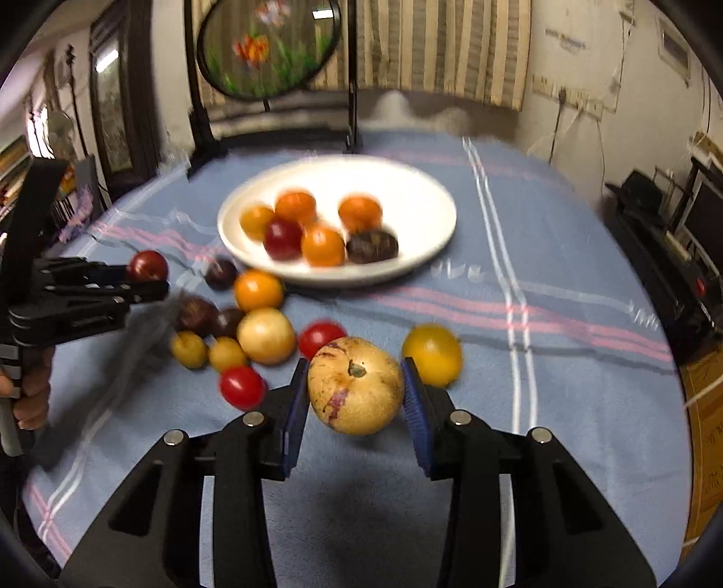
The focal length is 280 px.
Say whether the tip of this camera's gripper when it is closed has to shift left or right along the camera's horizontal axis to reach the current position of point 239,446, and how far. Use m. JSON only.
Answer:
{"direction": "left", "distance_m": 0.033}

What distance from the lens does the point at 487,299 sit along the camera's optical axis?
0.696 feet

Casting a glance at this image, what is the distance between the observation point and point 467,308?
0.209 m

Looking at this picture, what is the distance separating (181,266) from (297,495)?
0.252 meters

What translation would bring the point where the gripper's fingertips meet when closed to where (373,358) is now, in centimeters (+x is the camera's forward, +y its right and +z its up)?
(-1.8, 0.5, 1.1)

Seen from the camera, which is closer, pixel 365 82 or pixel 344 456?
pixel 344 456

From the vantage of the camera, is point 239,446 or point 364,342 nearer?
point 239,446

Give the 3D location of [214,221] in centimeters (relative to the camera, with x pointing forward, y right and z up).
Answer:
(32.0, -18.7, 9.6)

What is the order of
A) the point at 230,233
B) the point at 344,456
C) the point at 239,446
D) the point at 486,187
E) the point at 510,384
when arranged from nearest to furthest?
the point at 239,446 < the point at 344,456 < the point at 510,384 < the point at 230,233 < the point at 486,187

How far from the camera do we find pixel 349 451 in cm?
14.2

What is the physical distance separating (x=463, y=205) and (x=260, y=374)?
297 mm

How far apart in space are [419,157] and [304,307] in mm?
362

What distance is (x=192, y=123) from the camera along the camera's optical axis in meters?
0.426

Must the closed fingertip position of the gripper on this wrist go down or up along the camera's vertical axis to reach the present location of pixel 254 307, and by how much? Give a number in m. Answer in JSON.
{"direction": "up", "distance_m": 0.027}

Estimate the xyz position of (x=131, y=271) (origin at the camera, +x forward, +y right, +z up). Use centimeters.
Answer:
(16.8, -18.2, 2.0)

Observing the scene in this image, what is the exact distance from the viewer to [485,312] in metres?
0.204

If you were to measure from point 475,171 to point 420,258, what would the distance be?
0.280 m

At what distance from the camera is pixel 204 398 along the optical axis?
6.43 inches

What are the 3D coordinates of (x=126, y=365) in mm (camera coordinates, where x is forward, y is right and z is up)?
(174, -201, -61)

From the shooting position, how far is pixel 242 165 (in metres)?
0.458

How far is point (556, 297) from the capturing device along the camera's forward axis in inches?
8.20

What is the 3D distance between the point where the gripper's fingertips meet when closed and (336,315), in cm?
8.8

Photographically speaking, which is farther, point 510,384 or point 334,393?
point 510,384

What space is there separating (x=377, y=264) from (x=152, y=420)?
219mm

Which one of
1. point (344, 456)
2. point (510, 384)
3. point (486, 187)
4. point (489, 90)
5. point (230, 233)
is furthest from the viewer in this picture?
point (489, 90)

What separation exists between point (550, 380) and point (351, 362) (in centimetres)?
15.3

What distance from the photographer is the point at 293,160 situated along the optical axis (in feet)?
1.520
